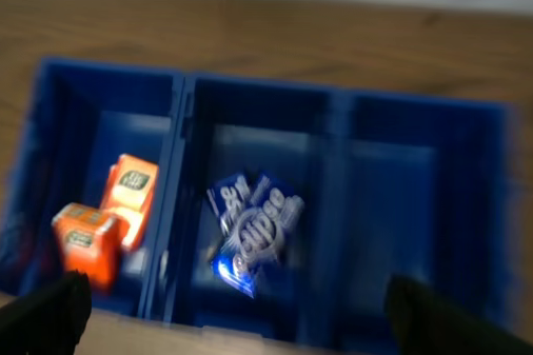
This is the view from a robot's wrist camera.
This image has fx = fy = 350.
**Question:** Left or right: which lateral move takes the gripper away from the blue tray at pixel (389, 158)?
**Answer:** Left.

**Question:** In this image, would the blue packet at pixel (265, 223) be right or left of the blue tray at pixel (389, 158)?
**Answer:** Left.

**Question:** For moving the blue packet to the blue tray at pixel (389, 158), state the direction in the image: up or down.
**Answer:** Up.

